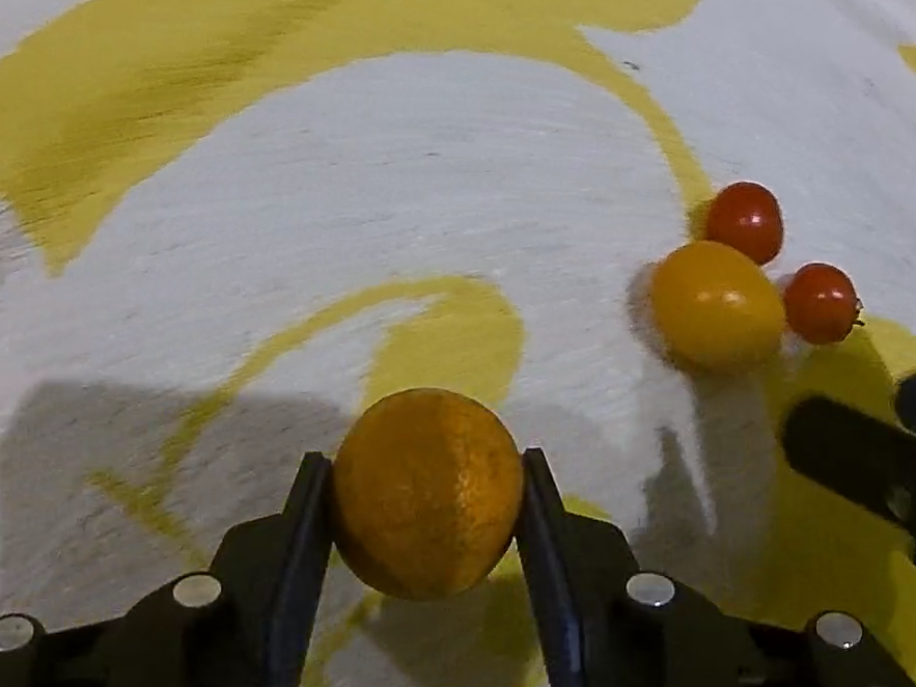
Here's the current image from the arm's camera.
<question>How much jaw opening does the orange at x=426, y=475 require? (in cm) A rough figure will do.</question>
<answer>3 cm</answer>
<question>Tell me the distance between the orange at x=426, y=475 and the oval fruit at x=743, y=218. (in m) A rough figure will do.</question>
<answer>0.14 m</answer>
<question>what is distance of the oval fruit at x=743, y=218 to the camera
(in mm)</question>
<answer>181 mm</answer>
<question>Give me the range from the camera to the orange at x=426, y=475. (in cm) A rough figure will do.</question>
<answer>10 cm</answer>
